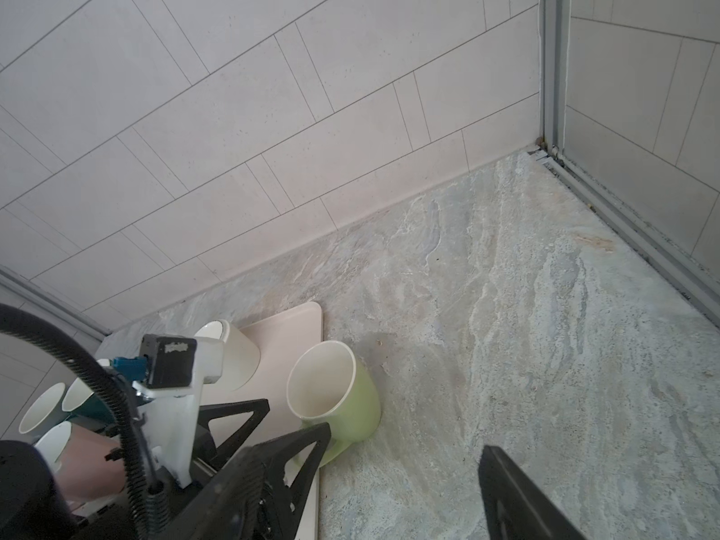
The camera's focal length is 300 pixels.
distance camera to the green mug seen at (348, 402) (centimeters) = 29
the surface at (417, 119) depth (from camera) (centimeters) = 58
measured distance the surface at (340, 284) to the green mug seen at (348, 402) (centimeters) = 29
